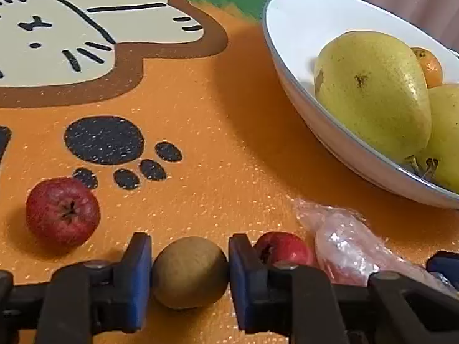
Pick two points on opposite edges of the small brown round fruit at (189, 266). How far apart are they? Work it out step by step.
Real span: about 2.2 cm
Edge pixels: (189, 237), (189, 308)
Span in pixels = 308 - 237 = 71 px
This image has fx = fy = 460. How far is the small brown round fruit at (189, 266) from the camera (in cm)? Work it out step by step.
Depth = focal length * real span / span in pixels = 460 * 2.2 / 71 = 14.3 cm
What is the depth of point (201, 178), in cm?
21.2
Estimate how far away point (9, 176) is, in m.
0.180
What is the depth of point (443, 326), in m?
0.077
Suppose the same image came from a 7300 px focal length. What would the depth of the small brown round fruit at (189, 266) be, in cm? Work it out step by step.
Depth = focal length * real span / span in pixels = 7300 * 2.2 / 71 = 226.2 cm
